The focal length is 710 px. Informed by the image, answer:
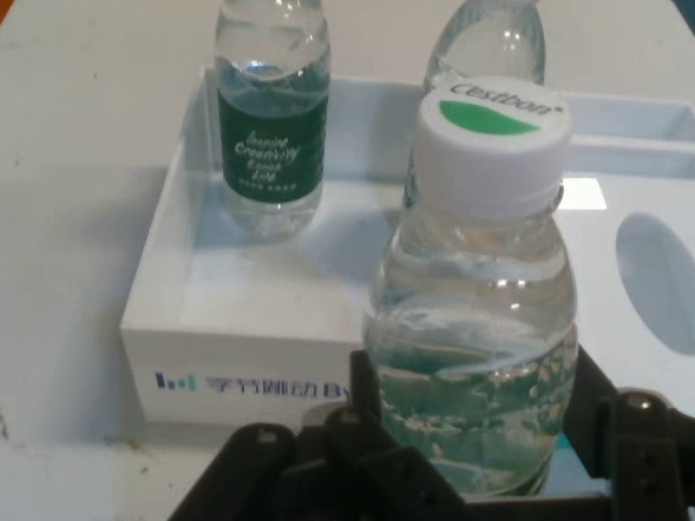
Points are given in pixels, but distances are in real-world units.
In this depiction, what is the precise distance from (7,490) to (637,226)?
333 mm

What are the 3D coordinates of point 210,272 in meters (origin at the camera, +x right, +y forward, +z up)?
(-0.081, 0.419, -0.007)

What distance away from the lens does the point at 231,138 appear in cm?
38.9

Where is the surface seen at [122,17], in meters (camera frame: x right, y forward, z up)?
(-0.190, 0.604, 0.205)

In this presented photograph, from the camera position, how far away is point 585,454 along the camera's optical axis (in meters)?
0.160

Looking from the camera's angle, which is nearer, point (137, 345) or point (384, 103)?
point (137, 345)

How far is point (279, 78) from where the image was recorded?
1.177ft

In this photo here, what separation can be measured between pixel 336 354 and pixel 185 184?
145 mm

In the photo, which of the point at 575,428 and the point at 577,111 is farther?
the point at 577,111

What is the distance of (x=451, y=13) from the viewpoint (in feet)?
2.120

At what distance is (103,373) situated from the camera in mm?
372

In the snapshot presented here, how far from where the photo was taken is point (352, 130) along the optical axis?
459mm

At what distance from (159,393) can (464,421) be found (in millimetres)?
207

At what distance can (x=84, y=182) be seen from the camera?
46.7cm

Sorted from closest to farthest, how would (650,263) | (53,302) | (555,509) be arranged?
(555,509) → (650,263) → (53,302)

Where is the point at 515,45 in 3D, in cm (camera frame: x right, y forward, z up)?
(7.8, 33.7, 10.1)

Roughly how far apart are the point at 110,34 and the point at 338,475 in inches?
21.29

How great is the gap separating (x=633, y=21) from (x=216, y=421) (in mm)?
538

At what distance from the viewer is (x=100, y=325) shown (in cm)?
39.2

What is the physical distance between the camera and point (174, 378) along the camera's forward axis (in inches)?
12.72

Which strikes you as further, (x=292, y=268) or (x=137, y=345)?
(x=292, y=268)

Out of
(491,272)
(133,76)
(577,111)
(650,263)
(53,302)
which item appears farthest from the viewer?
(133,76)

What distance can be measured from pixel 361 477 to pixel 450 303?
5.2 cm
